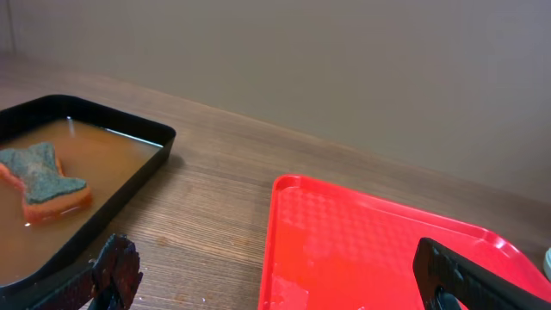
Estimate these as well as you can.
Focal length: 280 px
Which way, and how far, should the hand shift sideways to be centered on the pan located at column 129, row 137?
Answer:
left: 21.5 centimetres
What lateral offset separates the sponge located at column 42, row 179 from the gripper's fingertips?
Answer:
left: 22.3 centimetres
Robot, how far forward along the gripper's pointing direction is the sponge located at column 42, row 179 from your fingertips?
Answer:
15.6 centimetres
